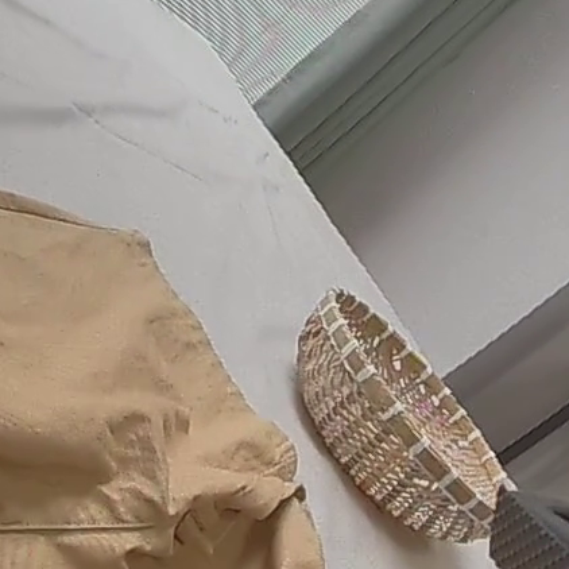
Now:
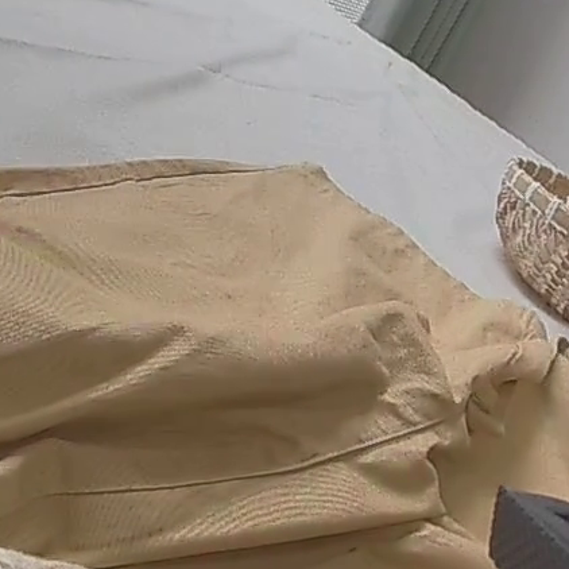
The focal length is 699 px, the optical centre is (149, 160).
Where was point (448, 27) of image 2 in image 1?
[332, 140]
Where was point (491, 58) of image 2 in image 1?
[361, 183]
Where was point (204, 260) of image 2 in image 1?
out of view
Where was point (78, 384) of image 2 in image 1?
out of view
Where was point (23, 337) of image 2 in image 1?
out of view
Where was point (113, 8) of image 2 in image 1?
[17, 19]
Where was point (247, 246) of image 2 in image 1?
[42, 297]
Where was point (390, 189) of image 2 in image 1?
[209, 279]
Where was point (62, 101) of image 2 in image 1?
out of view
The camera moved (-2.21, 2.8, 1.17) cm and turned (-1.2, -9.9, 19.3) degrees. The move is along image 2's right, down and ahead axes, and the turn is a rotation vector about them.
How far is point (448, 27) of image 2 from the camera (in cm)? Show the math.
Same point in image 1: (332, 140)
Lens distortion: too large to triangulate
Depth: about 206.5 cm
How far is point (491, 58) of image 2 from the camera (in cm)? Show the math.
Same point in image 1: (361, 183)
Lens distortion: too large to triangulate
Depth: about 206.8 cm
